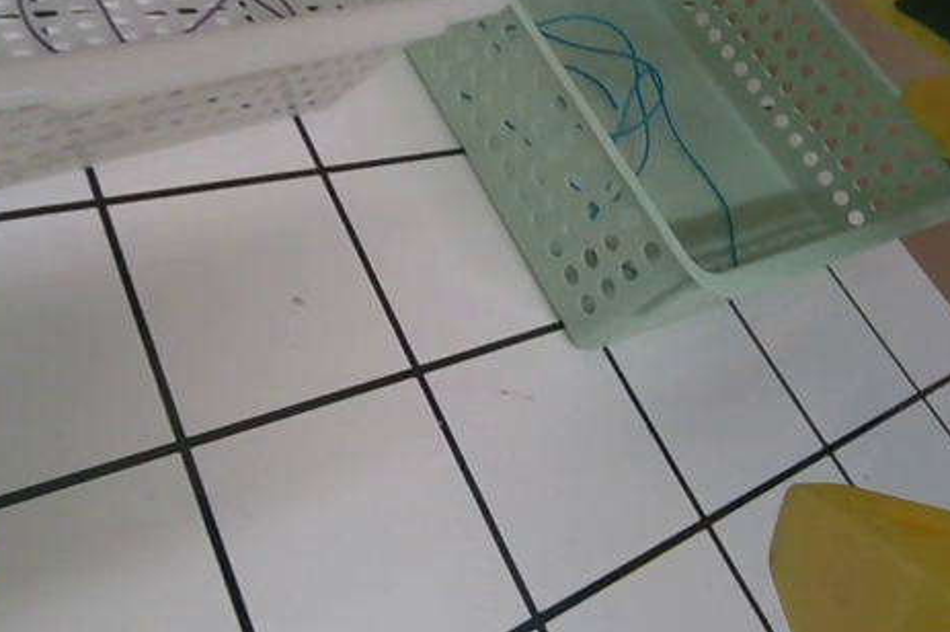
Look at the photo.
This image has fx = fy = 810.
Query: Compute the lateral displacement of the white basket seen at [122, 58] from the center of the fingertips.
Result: For the white basket seen at [122, 58]: 6.7 cm to the left.
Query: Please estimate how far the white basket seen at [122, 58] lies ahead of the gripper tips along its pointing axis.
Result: 14.6 cm or so.
